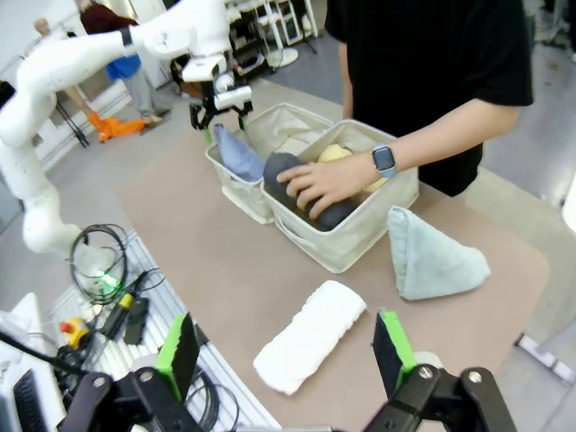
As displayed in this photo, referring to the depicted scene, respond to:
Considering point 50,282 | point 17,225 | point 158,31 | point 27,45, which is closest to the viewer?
point 158,31

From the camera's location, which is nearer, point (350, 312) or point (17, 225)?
point (350, 312)

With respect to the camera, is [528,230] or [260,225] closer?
[260,225]

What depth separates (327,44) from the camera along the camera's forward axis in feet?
11.196

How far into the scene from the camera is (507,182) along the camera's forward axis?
5.575 feet

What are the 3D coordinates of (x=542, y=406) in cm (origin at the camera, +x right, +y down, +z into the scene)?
(110.1, 81.6, 94.0)

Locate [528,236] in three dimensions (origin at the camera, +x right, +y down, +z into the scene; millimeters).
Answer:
(1302, 102, 1458)

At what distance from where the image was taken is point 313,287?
2.168 ft

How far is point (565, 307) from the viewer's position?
3.811 ft

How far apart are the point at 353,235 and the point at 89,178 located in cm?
325.1

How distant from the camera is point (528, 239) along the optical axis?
144.5cm

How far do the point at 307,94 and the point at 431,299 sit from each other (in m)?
2.519

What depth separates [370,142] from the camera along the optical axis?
0.744m

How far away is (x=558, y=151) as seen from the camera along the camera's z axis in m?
1.724

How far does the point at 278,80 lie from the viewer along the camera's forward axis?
307.7 cm

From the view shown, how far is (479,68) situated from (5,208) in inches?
182.20

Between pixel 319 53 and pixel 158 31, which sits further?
pixel 319 53

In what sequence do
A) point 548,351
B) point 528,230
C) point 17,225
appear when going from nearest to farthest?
point 548,351 < point 528,230 < point 17,225

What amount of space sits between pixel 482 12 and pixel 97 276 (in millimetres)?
1185

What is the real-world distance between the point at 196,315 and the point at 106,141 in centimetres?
351.4

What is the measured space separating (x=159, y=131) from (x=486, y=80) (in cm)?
316.9

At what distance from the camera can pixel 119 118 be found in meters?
3.699

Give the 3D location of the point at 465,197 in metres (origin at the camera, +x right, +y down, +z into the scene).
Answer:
(1.017, -0.109, 1.721)
